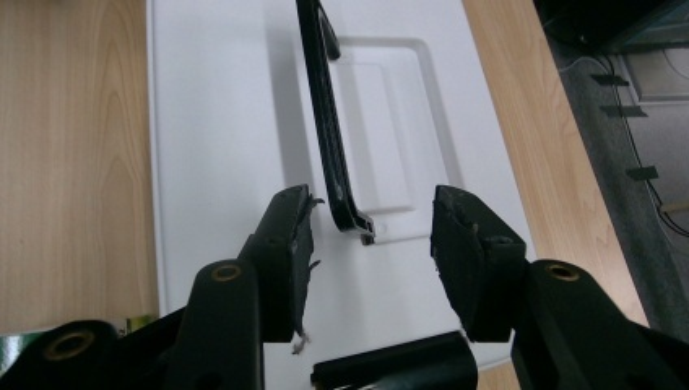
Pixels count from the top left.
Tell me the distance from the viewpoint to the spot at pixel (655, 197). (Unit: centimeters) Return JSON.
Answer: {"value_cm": 127.6}
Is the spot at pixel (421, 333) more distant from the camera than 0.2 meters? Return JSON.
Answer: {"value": false}
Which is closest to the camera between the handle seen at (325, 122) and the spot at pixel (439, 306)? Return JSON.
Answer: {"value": "handle seen at (325, 122)"}
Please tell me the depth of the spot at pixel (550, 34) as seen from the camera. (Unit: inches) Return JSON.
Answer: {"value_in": 53.2}
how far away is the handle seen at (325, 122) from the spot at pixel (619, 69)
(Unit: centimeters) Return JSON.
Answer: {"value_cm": 175.9}
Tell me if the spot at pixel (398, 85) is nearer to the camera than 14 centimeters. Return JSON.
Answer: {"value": false}
